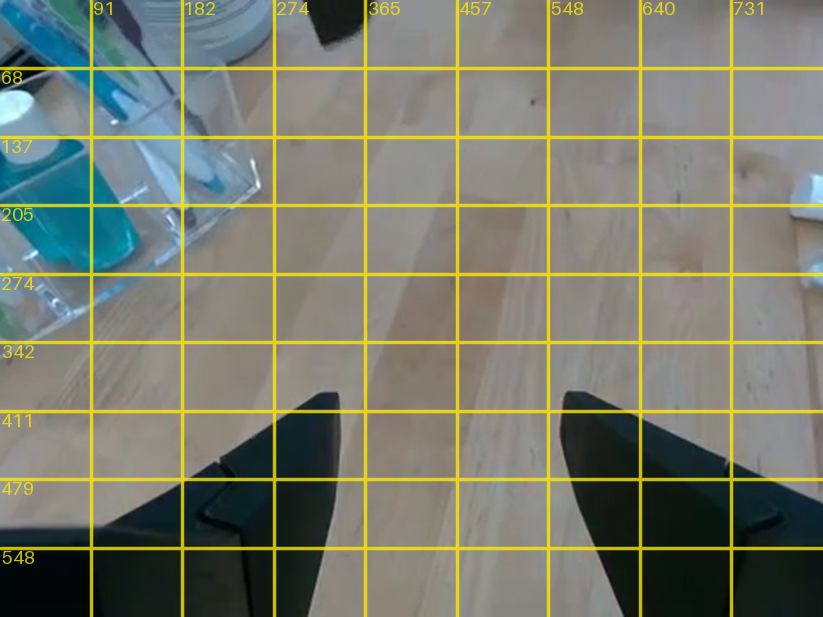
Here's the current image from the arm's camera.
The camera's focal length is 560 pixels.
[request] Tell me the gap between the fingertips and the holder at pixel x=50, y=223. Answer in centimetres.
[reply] Roughly 21.8 centimetres.
